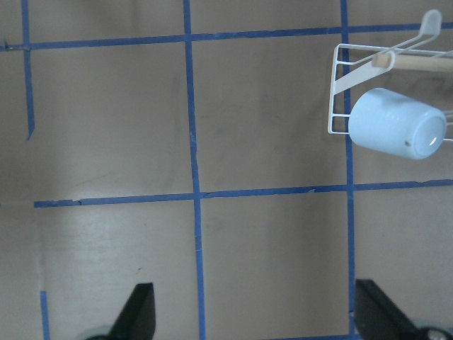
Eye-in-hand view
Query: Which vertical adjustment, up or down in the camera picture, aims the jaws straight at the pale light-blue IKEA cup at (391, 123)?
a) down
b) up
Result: b
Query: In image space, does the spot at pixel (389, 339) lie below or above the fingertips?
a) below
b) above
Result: a
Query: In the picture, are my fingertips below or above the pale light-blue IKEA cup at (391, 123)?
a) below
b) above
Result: a
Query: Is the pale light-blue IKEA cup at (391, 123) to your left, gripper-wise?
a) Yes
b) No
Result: b
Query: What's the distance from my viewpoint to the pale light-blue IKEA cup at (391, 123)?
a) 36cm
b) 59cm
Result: a
